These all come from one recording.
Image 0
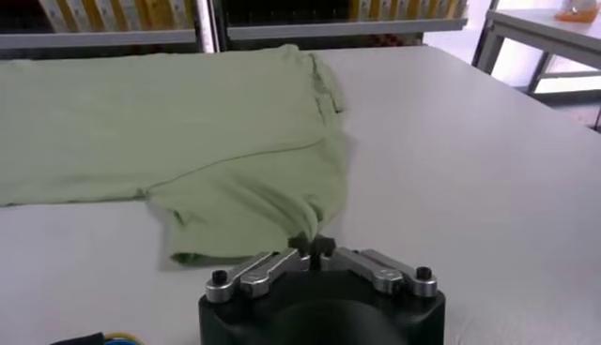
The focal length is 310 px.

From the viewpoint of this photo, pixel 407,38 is 1371 millimeters away.
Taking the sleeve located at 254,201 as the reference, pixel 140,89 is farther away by 198 millimeters.
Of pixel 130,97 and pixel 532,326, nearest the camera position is pixel 532,326.
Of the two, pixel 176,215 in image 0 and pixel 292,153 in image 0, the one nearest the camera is pixel 176,215 in image 0.
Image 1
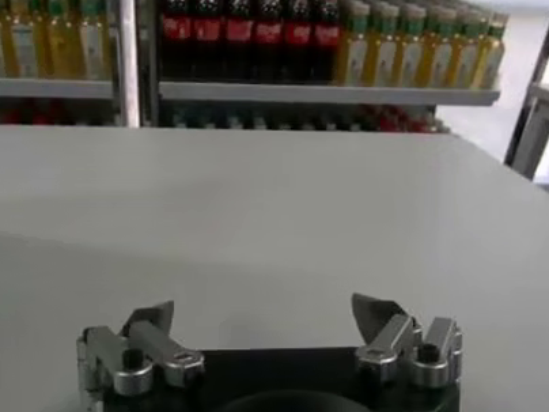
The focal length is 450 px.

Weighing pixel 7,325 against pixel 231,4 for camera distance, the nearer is pixel 7,325.
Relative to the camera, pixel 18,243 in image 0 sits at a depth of 236 millimeters.
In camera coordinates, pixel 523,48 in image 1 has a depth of 1746 millimeters.
